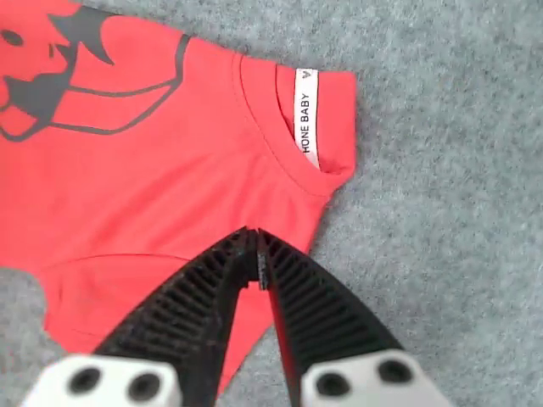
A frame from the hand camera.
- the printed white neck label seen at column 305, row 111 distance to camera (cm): 19.3
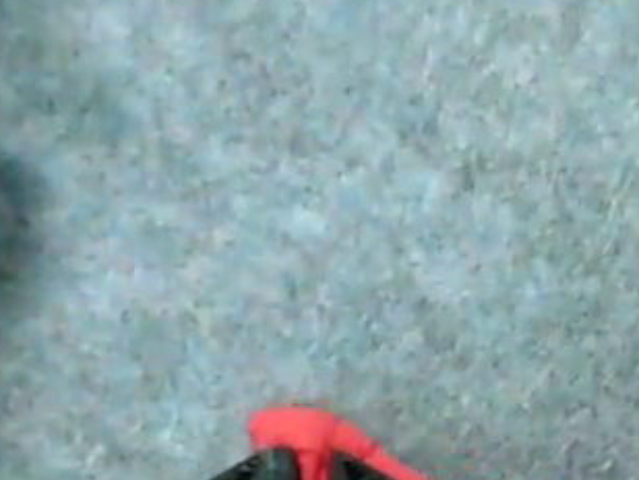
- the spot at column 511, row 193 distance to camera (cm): 13.1
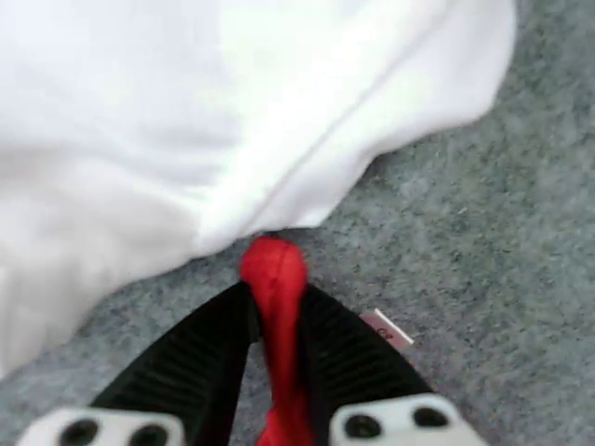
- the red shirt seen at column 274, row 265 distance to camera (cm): 12.0
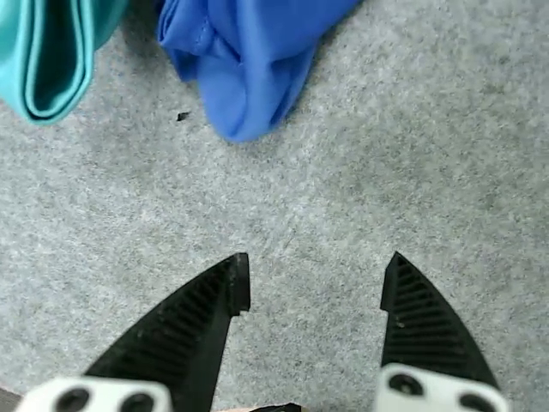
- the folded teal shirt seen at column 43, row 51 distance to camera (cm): 11.6
